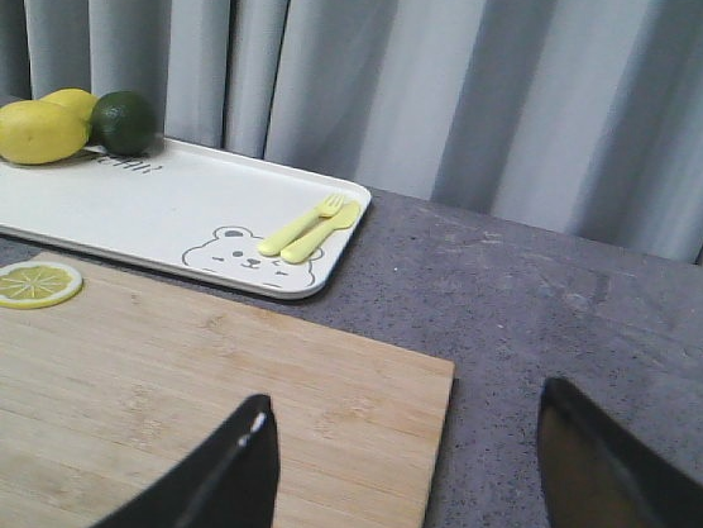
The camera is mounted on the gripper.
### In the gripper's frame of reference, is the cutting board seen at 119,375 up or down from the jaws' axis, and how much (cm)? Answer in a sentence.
Shift 12.4cm down.

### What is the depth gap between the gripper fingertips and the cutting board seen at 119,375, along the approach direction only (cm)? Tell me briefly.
Around 22.9cm to go.

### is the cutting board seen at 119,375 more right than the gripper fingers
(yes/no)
No.

